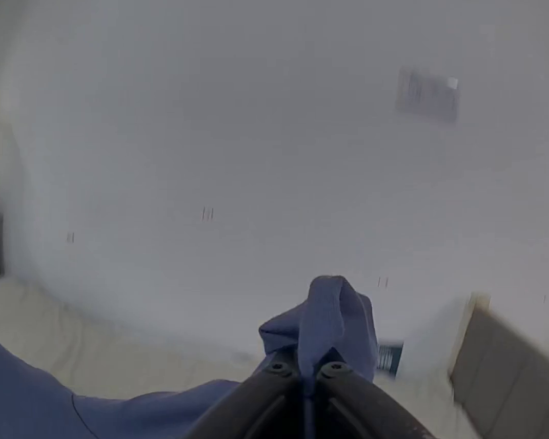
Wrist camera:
[request] distance from camera to the surface at (137, 262) in millimetres? Number only.
[reply] 1014
[request] Distance of the surface at (517, 250) from the lens in millimetres? Number only.
[reply] 818
[request] What is the distance between the surface at (83, 63) and the surface at (517, 250), measured point to point in millimetres? Number only.
[reply] 1935
